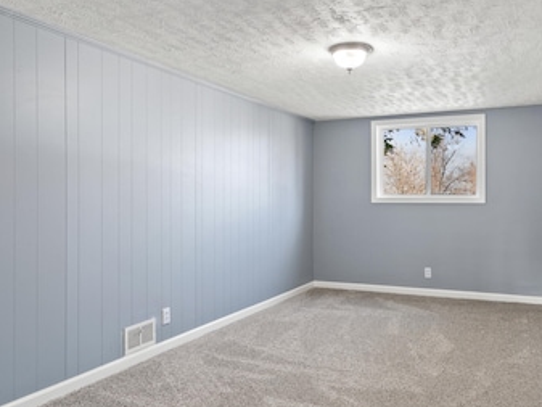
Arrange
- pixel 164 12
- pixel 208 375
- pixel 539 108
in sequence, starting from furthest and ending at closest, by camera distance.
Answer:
pixel 539 108
pixel 208 375
pixel 164 12

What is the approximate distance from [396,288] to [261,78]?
10.9ft

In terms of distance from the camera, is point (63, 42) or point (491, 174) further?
point (491, 174)

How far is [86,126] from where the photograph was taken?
3.42m

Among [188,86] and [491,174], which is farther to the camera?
[491,174]

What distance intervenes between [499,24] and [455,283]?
12.0ft

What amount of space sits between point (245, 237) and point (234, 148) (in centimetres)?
95

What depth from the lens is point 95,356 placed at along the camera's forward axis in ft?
11.4

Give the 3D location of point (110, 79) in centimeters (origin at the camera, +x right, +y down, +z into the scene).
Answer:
(-115, -90, 360)

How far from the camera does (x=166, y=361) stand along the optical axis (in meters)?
3.81

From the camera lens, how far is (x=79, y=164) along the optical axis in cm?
338

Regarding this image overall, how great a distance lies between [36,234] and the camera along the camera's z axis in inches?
122

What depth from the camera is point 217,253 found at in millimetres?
4728

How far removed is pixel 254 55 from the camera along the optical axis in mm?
3645

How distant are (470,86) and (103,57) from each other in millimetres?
3255

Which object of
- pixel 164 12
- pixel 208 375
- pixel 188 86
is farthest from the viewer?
pixel 188 86

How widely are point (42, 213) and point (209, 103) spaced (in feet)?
6.50

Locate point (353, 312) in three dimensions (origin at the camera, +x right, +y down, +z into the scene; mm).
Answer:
(918, 1196, 5140)

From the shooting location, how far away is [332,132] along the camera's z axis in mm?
6491

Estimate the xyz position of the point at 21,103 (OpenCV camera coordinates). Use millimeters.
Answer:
(-1473, -598, 3025)

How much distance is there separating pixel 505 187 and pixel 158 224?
4.01 m

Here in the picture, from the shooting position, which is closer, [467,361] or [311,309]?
[467,361]

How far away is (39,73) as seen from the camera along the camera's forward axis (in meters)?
3.13
